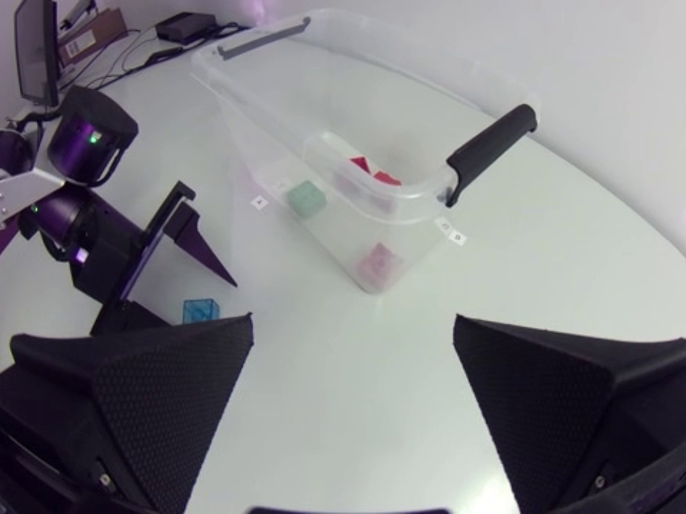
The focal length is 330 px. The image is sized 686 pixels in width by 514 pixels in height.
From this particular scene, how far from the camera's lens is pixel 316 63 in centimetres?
35.6

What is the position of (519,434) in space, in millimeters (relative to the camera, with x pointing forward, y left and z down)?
(62, -42, 44)

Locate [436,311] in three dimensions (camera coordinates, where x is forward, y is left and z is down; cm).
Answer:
(30.4, -9.0, 5.4)

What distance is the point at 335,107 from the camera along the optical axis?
1.325 feet

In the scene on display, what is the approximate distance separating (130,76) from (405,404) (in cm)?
93.9

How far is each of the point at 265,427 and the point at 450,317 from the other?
20.1cm

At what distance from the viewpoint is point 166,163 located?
0.427 metres

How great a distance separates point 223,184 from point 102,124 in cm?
23.6

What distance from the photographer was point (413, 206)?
151 mm

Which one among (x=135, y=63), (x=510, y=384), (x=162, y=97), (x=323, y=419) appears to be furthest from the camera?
(x=135, y=63)

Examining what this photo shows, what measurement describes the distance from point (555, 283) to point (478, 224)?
11.6 centimetres

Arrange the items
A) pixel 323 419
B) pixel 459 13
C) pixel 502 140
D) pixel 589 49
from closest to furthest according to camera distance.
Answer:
pixel 502 140 < pixel 323 419 < pixel 589 49 < pixel 459 13

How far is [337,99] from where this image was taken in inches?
15.29

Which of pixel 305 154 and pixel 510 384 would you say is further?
pixel 305 154

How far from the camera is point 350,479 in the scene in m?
0.228

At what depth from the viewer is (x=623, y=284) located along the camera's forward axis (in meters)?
0.305

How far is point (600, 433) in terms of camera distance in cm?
3.6

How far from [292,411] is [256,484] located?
7.8cm

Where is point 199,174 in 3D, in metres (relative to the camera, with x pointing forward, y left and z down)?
(0.408, 0.199, -0.111)

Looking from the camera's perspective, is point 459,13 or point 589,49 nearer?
point 589,49

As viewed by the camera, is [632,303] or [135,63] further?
[135,63]

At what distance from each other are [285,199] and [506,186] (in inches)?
11.23

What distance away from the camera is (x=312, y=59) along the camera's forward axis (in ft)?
1.144
